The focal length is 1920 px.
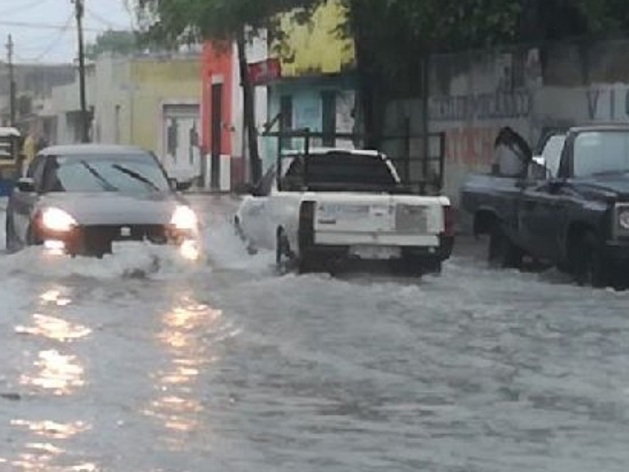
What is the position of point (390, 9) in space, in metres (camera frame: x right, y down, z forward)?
(1.27, -3.80, 32.30)

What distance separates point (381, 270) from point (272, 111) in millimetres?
29685

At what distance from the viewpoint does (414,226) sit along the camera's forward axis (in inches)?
849

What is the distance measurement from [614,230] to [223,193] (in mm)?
33021

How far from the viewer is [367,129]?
39712 millimetres

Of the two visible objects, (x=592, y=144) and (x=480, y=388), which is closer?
(x=480, y=388)

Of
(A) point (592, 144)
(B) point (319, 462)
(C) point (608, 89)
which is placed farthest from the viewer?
(C) point (608, 89)

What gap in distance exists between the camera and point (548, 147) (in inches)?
892

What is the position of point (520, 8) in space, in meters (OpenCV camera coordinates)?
(3.51, -3.88, 32.81)

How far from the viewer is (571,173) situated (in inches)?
857

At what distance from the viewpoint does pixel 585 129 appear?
22117mm

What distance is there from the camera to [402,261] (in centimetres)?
2160

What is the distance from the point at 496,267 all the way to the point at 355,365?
10155mm

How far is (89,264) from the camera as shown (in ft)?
68.5

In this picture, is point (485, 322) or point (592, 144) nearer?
point (485, 322)

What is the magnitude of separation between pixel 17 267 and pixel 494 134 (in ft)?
46.9

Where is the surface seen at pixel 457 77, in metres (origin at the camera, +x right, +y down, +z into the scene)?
(2.65, -2.94, 35.59)

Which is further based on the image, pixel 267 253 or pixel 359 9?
pixel 359 9

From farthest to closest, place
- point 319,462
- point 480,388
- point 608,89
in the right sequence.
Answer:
point 608,89 > point 480,388 > point 319,462

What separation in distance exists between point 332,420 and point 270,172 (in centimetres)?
1380

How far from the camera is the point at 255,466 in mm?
9875

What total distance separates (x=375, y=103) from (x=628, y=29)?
9571 mm

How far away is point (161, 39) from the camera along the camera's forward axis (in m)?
35.7
